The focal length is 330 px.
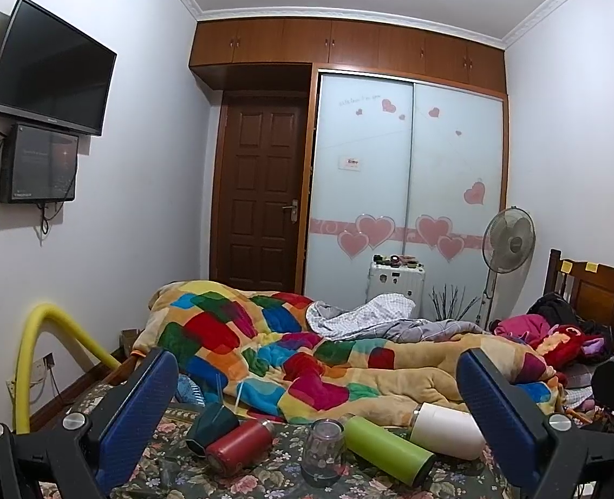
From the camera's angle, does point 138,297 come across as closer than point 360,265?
Yes

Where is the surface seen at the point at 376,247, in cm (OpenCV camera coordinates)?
(51.2, -1.9, 242.2)

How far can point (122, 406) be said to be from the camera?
75 mm

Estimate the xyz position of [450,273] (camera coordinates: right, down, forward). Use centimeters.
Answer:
(108.9, 18.1, 237.0)

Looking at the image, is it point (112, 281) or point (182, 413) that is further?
point (112, 281)

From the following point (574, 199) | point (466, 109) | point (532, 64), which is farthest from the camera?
point (466, 109)

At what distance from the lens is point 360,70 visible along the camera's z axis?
2.236 metres

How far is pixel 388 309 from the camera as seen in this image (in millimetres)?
1308

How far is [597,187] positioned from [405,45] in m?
1.767

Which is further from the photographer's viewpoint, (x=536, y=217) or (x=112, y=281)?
(x=536, y=217)

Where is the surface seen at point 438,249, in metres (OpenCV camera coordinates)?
(0.989, -0.005, 2.368)

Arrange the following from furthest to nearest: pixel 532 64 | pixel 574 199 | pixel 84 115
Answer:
1. pixel 532 64
2. pixel 574 199
3. pixel 84 115

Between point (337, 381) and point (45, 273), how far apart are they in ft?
4.200

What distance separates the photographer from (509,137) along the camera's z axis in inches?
86.15

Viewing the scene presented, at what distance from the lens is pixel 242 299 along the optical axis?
4.133 ft

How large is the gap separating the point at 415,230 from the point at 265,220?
4.524 ft

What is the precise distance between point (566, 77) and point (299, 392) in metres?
2.179

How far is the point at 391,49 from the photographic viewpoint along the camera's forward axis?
7.184 ft

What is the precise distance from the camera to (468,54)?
7.010 ft

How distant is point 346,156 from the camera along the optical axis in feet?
7.783

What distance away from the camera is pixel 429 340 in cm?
101.7

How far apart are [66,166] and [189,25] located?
5.821 feet

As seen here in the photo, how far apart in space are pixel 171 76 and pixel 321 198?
1.472 meters
